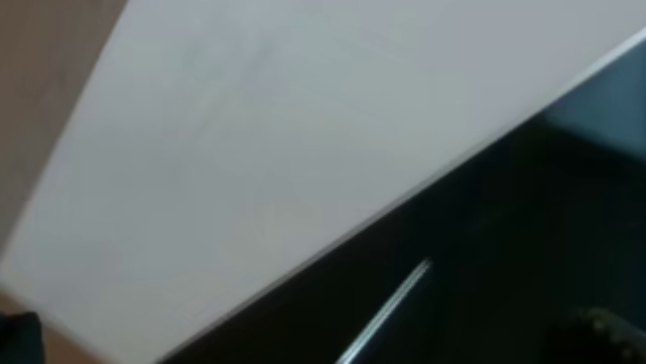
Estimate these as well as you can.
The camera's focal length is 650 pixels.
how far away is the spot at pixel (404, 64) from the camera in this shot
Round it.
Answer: 23 inches
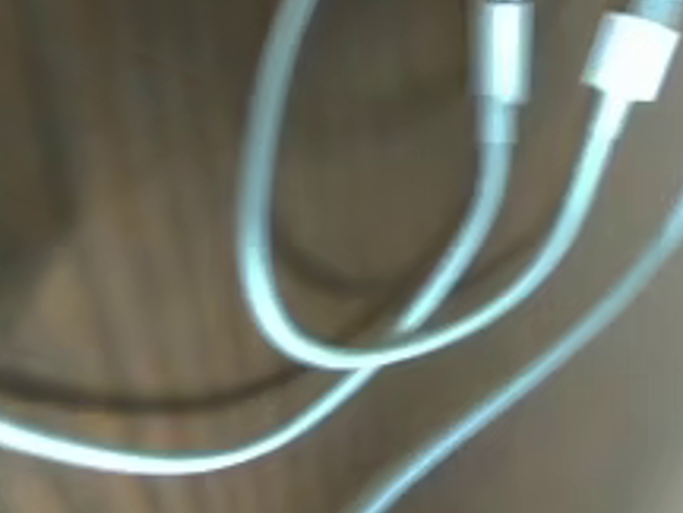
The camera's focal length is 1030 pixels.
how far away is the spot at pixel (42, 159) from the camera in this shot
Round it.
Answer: 5 inches
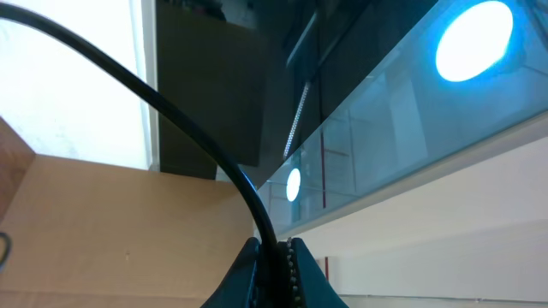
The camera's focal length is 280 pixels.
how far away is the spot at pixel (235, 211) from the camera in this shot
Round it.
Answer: 42 inches
